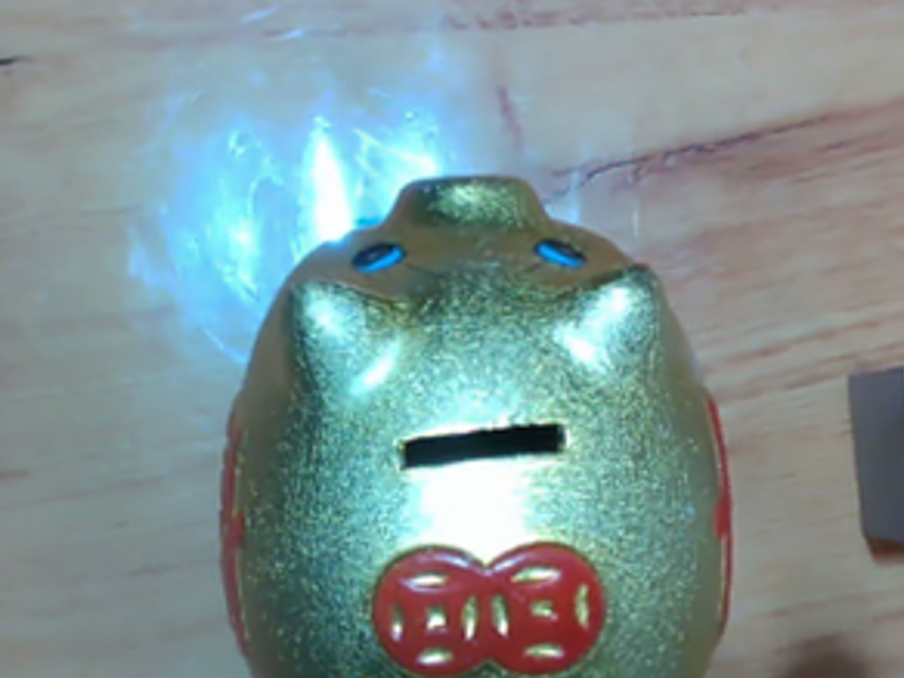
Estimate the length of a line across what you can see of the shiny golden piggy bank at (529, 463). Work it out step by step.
Actual size ≈ 12.0 cm
Edge pixels: (224, 484), (721, 450)
Apparent size = √((721 − 224)² + (484 − 450)²) = 498 px
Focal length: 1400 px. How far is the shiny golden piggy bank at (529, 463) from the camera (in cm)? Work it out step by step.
Distance = focal length × actual size / apparent size = 1400 × 12.0 / 498 = 33.7 cm
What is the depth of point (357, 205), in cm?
43.0
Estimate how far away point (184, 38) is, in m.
0.431
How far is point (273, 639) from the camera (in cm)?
32.7
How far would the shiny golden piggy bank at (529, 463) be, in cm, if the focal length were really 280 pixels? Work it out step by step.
Distance = focal length × actual size / apparent size = 280 × 12.0 / 498 = 6.7 cm
